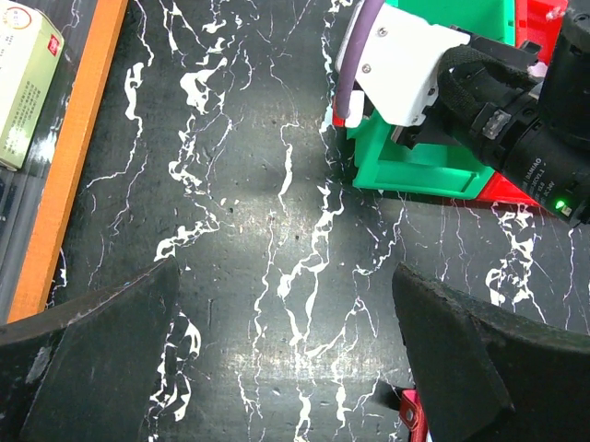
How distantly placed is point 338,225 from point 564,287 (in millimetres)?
261

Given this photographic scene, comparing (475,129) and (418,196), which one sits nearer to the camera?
(475,129)

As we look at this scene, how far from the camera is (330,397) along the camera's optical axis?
1.047ft

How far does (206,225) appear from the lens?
0.313 metres

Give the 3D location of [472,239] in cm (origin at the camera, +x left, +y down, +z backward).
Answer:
(-18.7, 1.7, -36.4)

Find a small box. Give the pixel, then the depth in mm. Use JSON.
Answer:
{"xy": [23, 83], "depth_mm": 256}

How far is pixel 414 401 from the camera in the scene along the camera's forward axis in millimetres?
328

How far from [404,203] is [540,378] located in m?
0.304

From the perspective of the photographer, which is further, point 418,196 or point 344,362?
point 418,196

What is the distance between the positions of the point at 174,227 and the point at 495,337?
0.272 metres

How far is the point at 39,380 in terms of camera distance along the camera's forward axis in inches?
2.63

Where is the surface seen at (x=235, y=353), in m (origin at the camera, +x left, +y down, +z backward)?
(0.045, 0.110, -0.307)

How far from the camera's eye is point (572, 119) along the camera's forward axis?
0.524 ft

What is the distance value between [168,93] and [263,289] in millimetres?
193

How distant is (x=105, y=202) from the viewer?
29.8 centimetres

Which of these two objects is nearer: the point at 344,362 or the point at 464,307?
the point at 464,307

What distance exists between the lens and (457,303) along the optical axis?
0.098 m

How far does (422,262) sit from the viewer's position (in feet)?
1.150
